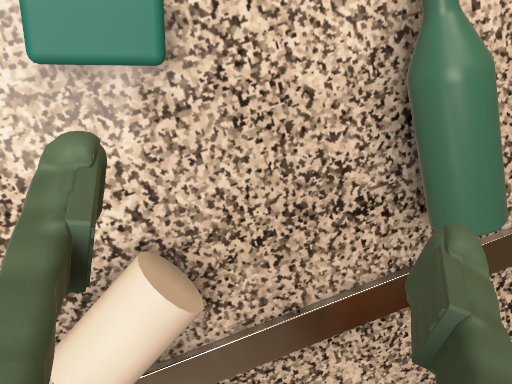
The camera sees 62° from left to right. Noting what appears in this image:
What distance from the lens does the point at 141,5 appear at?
292 mm

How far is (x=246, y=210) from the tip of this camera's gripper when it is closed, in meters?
0.24

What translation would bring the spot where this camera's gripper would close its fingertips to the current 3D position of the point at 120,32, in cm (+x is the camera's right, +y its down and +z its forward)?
(-9.8, -11.9, 15.9)

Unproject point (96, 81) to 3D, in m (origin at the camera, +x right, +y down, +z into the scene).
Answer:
(-0.122, -0.085, 0.324)

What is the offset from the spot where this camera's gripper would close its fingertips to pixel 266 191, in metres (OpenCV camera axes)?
(0.006, -0.008, 0.243)

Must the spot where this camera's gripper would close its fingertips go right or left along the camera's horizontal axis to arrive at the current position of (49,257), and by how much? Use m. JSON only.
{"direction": "left", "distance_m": 0.044}

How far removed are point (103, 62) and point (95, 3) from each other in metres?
0.04

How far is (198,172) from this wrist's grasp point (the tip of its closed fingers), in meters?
0.23

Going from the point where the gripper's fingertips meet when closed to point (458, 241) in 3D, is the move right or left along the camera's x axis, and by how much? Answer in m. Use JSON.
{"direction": "right", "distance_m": 0.056}

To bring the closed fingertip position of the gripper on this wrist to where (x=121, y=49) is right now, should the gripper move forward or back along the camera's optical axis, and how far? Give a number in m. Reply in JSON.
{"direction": "forward", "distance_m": 0.162}

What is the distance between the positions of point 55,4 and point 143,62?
2.58 inches

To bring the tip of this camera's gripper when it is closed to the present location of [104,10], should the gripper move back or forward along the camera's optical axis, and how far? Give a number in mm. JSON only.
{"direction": "forward", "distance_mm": 153}

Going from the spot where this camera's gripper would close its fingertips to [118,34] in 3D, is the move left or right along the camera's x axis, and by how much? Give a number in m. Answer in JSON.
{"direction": "left", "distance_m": 0.099}

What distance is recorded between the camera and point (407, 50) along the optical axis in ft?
1.21

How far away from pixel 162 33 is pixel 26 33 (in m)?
0.09

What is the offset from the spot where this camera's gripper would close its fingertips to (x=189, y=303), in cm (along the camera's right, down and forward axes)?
(-5.7, 8.1, 20.3)

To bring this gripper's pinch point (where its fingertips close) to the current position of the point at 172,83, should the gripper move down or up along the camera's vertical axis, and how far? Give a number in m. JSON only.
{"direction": "up", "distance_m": 0.094}

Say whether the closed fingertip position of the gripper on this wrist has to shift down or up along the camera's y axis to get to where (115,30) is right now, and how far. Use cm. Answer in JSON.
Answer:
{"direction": "up", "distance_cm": 12.0}

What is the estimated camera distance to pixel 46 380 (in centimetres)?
7.3

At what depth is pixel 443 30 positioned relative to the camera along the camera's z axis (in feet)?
1.05
